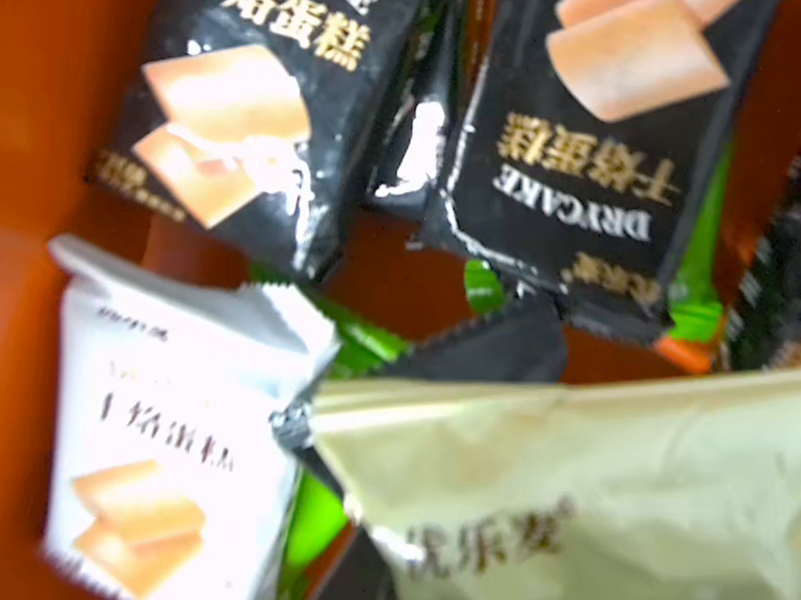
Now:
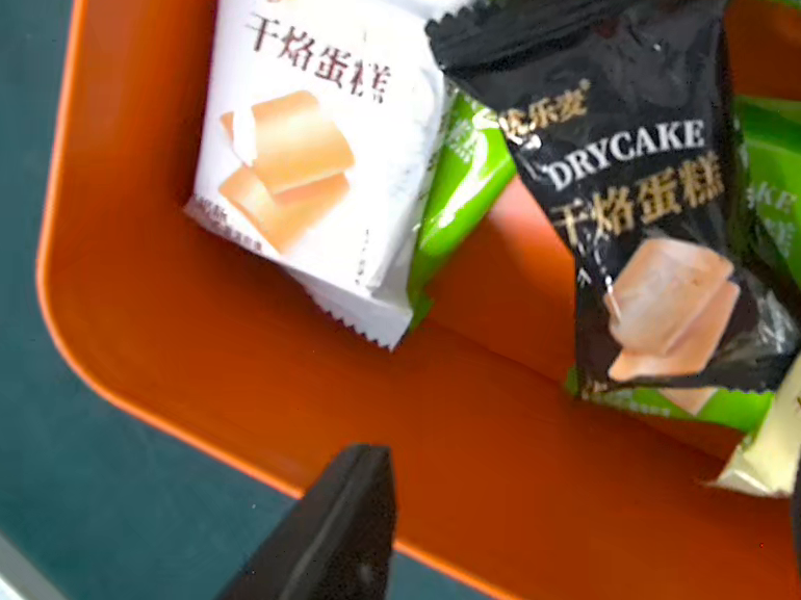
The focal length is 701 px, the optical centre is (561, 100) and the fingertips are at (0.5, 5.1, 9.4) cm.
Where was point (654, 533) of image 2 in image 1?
out of view
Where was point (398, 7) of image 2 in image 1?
[242, 385]
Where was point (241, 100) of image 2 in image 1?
[89, 464]
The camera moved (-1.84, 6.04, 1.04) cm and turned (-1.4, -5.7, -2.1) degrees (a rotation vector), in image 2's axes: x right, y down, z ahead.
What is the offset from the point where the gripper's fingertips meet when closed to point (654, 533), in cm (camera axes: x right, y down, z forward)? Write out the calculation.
In image 1: out of view, so can't triangulate
Depth ~ 14.7 cm
Right of the camera ~ 1.9 cm
Down from the camera ~ 8.5 cm
Offset = (right, down, depth) - fingertips = (1.9, 8.5, 14.7) - (0.5, 5.1, 9.4) = (1.4, 3.4, 5.3) cm
Between the fingers? no
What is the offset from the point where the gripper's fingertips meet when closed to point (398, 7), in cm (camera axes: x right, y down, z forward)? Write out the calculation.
In image 1: (242, 385)
Lens distortion: small
Corrected for the turn = (242, 385) rotated by (1.4, 5.7, 2.1) degrees = (316, 345)
Disparity in y = 345 - 7 = 338 px
Pixels from centre = 345 - 100 = 245 px
Depth = (focal length * move down - pixels from centre * move ahead) / disparity = (701 * 6.04 - 245 * 1.04) / 338 = (4234.04 - 254.8) / 338 = 3979.24 / 338 = 11.8 cm
Right of the camera = (x - centre x) * depth / focal length = (398 - 561) * 11.8 / 701 = -2.7 cm
Down from the camera = (y - centre y) * depth / focal length = (7 - 100) * 11.8 / 701 = -1.6 cm
Offset = (right, down, depth) - fingertips = (-2.7, -1.6, 11.8) - (0.5, 5.1, 9.4) = (-3.2, -6.7, 2.4) cm
Between the fingers? no
